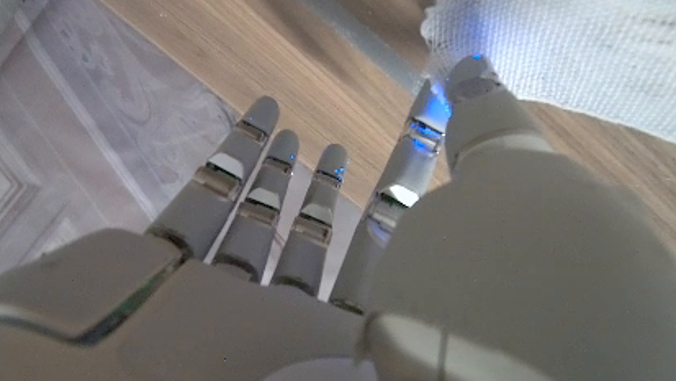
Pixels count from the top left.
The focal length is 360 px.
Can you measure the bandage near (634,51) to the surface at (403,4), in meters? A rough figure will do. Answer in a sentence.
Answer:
The segment joining the bandage near (634,51) and the surface at (403,4) has a length of 0.08 meters.
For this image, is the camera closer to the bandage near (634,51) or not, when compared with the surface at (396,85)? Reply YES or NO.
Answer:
YES
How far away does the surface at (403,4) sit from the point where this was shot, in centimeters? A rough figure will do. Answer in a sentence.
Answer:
Seen from the camera, the surface at (403,4) lies at a depth of 15 centimeters.
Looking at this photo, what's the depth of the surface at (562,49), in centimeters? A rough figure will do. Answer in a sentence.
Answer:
The distance from the camera to the surface at (562,49) is 13 centimeters.
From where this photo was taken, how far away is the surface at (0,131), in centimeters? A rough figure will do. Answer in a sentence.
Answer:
Seen from the camera, the surface at (0,131) lies at a depth of 35 centimeters.
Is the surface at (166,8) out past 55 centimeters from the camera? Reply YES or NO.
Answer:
NO
